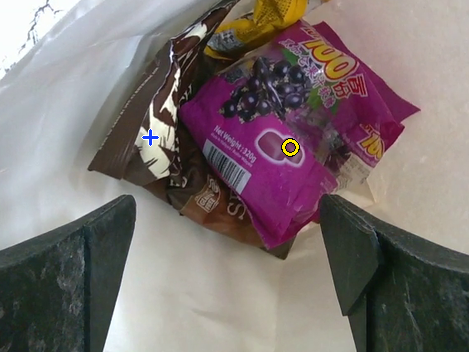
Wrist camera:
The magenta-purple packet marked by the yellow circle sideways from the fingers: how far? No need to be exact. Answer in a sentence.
The left/right displacement of the magenta-purple packet marked by the yellow circle relative to the tool tip is 2in to the right.
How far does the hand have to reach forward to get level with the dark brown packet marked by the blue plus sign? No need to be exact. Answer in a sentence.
Ignoring sideways offset, the dark brown packet marked by the blue plus sign is ahead of the fingertips along the approach axis by 2in.
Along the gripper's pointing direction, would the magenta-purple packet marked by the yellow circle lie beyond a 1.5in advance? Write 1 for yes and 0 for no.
1
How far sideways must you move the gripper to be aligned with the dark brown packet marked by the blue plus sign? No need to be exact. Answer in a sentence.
The left/right displacement of the dark brown packet marked by the blue plus sign relative to the tool tip is 2in to the left.
